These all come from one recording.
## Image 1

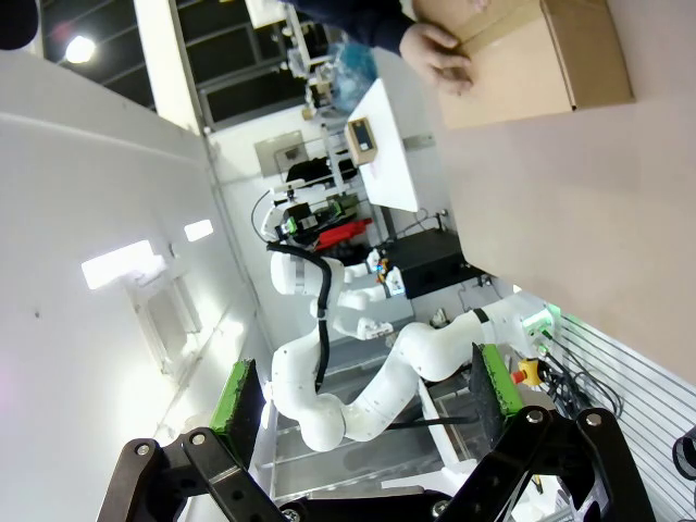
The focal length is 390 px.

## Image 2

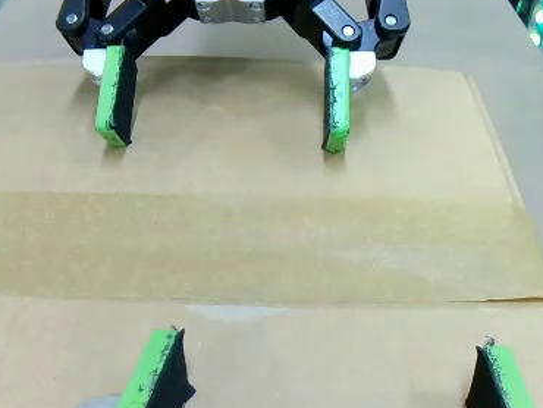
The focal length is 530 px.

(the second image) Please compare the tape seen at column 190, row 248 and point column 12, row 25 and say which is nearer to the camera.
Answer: the tape seen at column 190, row 248
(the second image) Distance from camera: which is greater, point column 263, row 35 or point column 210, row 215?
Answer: point column 263, row 35
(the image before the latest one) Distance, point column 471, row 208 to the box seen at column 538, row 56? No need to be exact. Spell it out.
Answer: sixty-three centimetres
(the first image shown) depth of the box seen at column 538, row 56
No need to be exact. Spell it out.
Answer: thirty-four centimetres
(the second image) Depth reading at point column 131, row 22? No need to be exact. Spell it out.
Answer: twenty-one centimetres
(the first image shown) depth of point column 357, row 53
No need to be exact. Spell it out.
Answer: three hundred seventy-five centimetres
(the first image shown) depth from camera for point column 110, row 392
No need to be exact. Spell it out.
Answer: one hundred ninety-two centimetres
